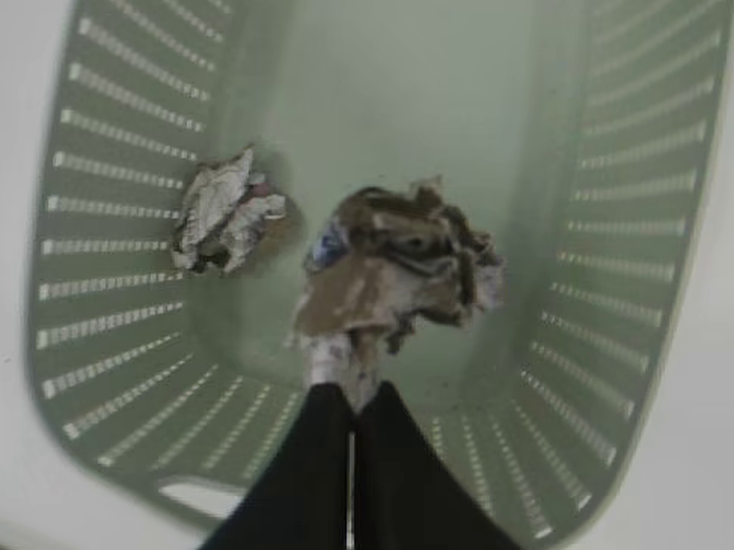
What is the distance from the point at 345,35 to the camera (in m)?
0.266

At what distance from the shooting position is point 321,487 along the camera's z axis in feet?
0.283

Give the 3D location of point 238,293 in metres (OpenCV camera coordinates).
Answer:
(-0.046, 0.006, 0.266)

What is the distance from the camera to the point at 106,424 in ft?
0.638

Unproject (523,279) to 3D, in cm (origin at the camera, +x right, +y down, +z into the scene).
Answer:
(5.5, 0.2, 26.0)

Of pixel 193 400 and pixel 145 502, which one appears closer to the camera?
pixel 145 502

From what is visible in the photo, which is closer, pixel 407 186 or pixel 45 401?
pixel 45 401

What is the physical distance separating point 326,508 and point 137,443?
4.97 inches

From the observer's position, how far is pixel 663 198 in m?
0.193

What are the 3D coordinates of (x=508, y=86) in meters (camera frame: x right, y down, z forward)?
(0.050, -0.067, 0.262)

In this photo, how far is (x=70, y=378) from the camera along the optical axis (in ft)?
0.632

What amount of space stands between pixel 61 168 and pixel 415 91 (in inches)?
5.08

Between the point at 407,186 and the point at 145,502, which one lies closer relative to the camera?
the point at 145,502

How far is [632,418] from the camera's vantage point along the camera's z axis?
0.576 ft

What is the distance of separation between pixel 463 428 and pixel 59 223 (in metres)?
0.138

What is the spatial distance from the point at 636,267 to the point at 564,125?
0.251 feet

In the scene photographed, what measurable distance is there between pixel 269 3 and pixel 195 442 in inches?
6.21

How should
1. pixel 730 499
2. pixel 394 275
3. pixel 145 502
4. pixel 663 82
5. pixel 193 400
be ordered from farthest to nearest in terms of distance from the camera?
pixel 730 499
pixel 193 400
pixel 663 82
pixel 145 502
pixel 394 275

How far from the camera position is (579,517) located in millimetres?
174

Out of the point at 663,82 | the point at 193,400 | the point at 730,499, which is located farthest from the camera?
the point at 730,499

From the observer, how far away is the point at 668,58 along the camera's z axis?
206 millimetres

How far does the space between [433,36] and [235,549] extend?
8.82 inches

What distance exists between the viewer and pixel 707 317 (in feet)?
0.856
